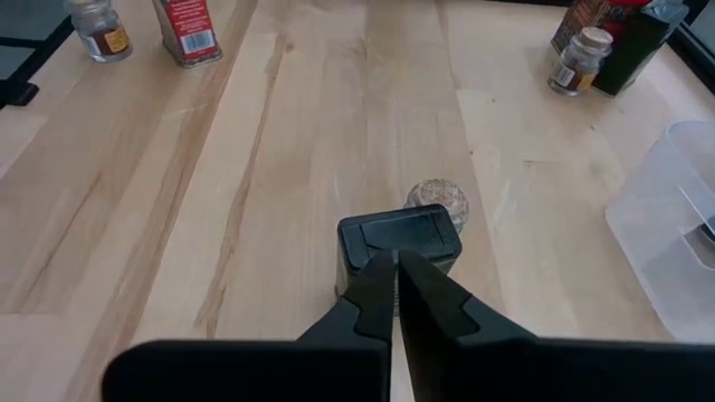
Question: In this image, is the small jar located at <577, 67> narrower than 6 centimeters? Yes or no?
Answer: yes

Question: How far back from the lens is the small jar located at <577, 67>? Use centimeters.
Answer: approximately 37 centimeters

